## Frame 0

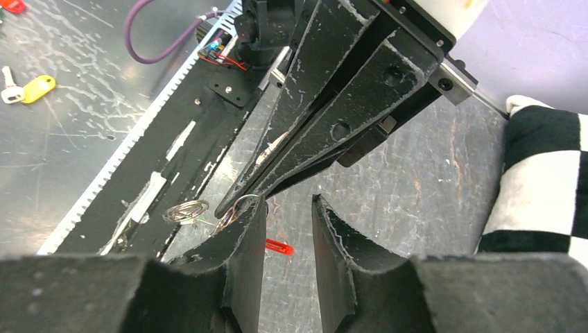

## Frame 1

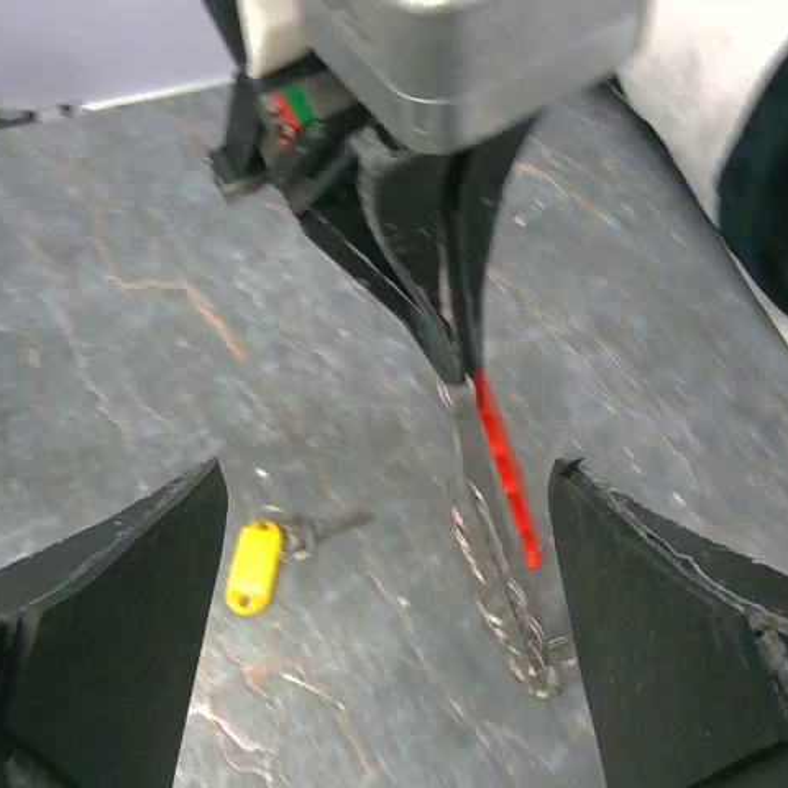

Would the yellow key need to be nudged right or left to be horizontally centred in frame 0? right
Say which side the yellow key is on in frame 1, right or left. left
